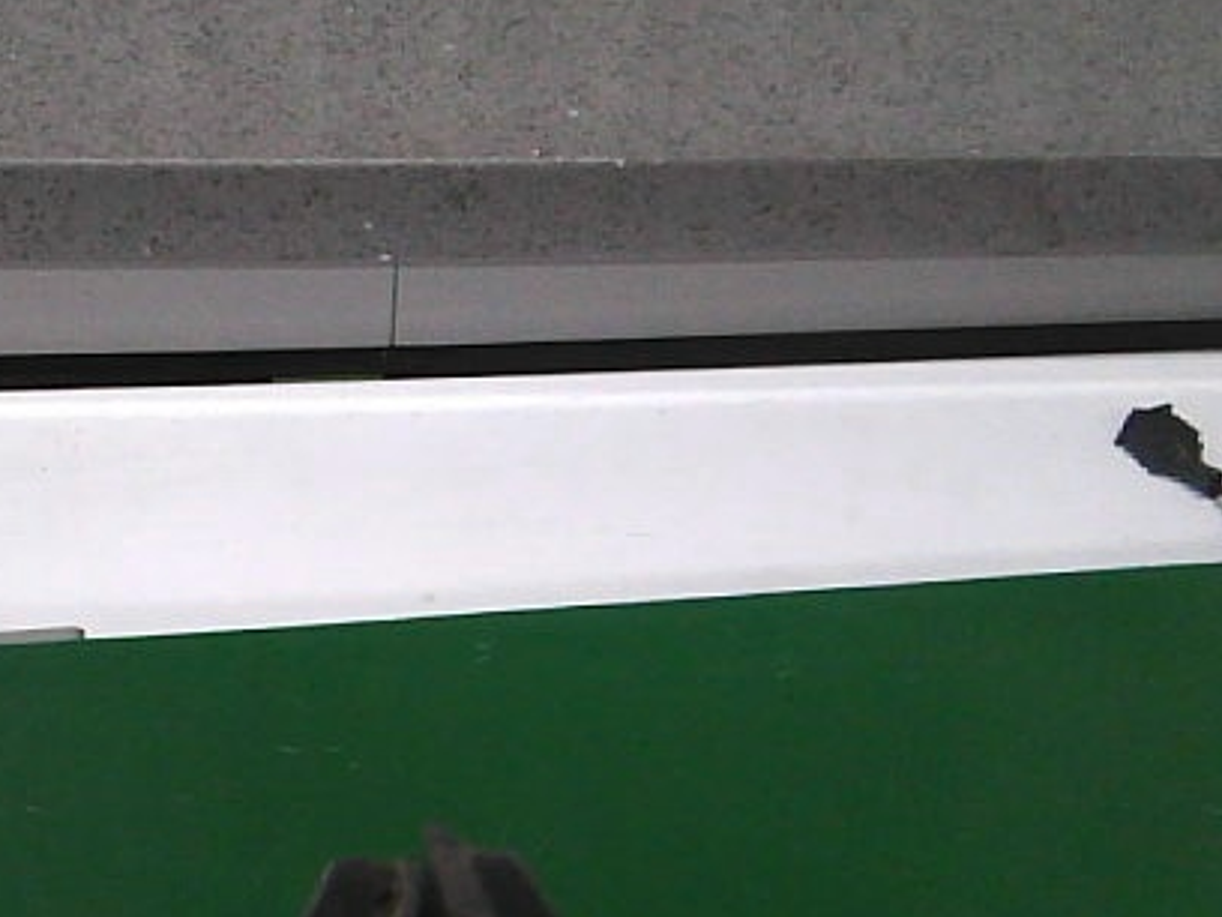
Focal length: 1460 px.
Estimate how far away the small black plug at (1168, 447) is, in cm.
51.9
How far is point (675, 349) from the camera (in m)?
0.589
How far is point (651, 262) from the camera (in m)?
0.553
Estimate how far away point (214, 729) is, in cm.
36.9
